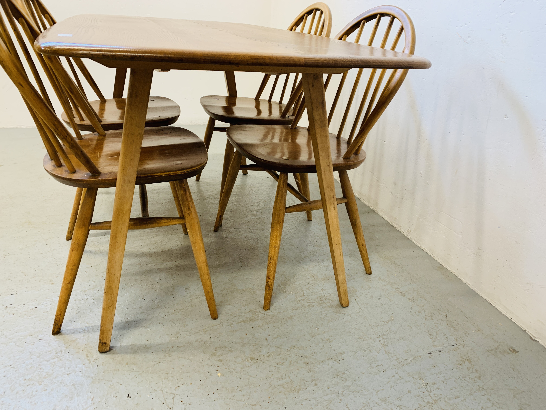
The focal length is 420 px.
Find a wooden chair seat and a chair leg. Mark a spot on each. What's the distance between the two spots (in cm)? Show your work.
Wooden chair seat: at (152, 163), depth ≈ 102.2 cm
Chair leg: at (75, 254), depth ≈ 99.2 cm
Offset across the image ≈ 28.0 cm
Depth offset = 102.2 - 99.2 = 3.0 cm
Distance = √(offset across the image² + depth offset²) = √(28.0² + 3.0²) = 28.2 cm
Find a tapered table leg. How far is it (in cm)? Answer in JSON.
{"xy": [125, 195], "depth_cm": 91.3}
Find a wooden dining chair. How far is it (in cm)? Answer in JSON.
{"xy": [343, 150], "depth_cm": 126.1}
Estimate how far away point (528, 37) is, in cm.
107.1
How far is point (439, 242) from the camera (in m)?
1.41
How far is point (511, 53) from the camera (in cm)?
111.5
